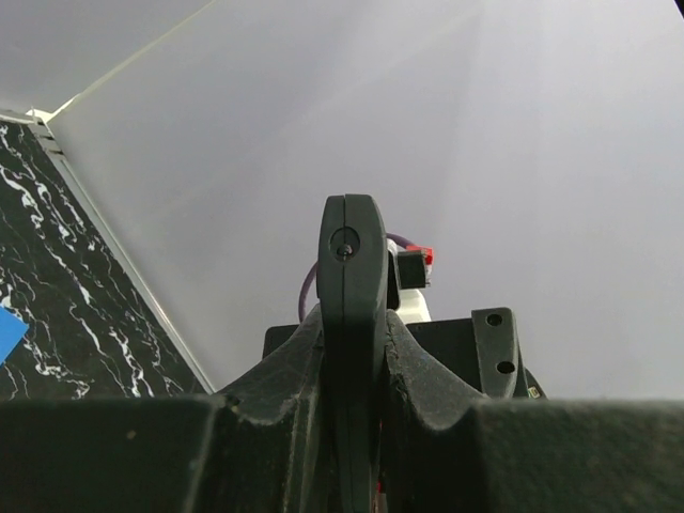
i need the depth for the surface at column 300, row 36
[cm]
Roughly 76.0 cm.
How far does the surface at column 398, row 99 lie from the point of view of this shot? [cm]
74.9 cm, roughly.
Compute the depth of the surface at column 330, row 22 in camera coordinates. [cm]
Maybe 74.8 cm.
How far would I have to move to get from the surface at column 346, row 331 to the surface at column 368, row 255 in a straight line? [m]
About 0.015 m apart.
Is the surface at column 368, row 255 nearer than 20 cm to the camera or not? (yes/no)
yes
